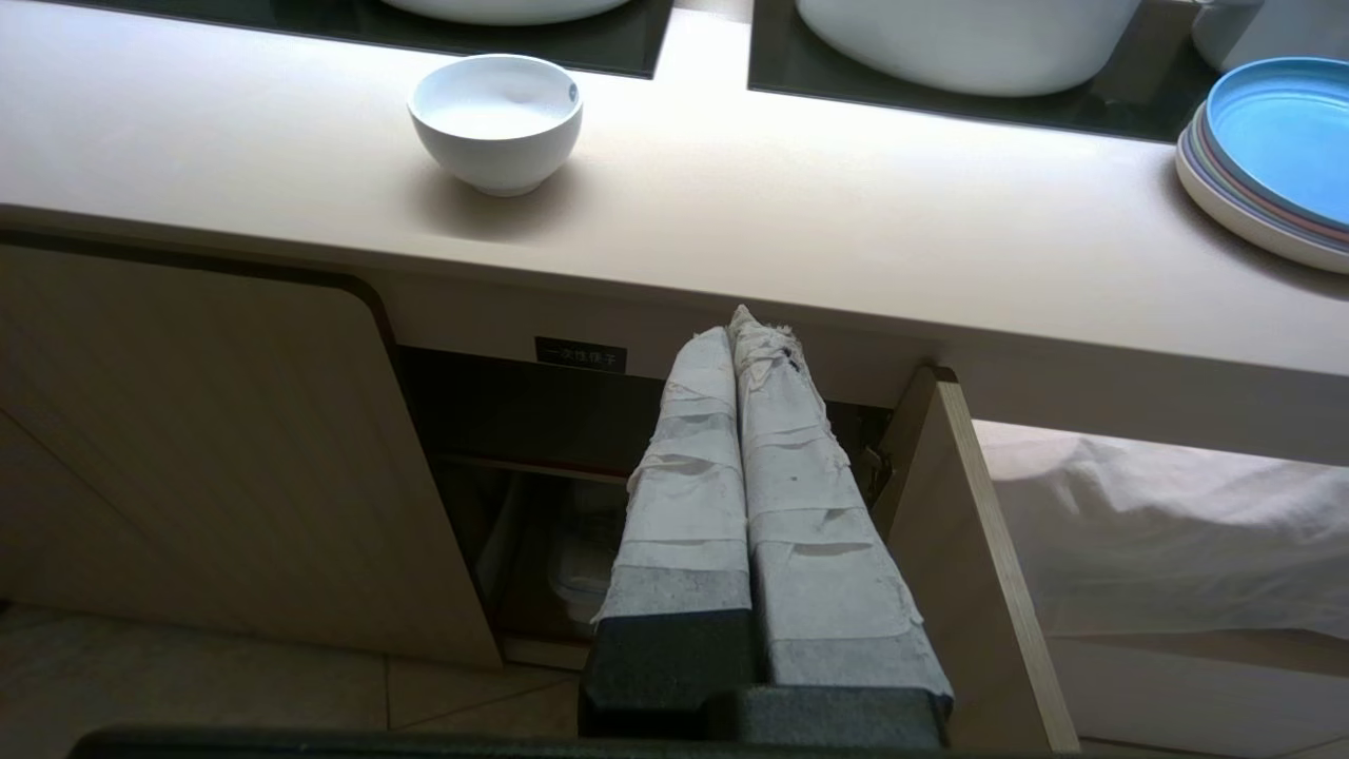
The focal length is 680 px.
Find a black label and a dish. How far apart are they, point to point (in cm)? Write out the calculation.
Black label: pixel (580, 354), depth ≈ 49.4 cm
Dish: pixel (495, 121), depth ≈ 49.6 cm
Gap across the image ≈ 18.2 cm
Depth gap = 49.6 - 49.4 = 0.2 cm
Total distance = sqrt(gap across the image^2 + depth gap^2) = sqrt(18.2^2 + 0.2^2) = 18.2 cm
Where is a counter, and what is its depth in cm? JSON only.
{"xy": [738, 212], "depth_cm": 48.3}
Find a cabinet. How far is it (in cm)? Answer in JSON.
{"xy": [516, 495], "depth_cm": 108.6}
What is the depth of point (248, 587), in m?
0.963
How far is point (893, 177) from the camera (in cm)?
52.6
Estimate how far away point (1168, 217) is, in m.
0.517
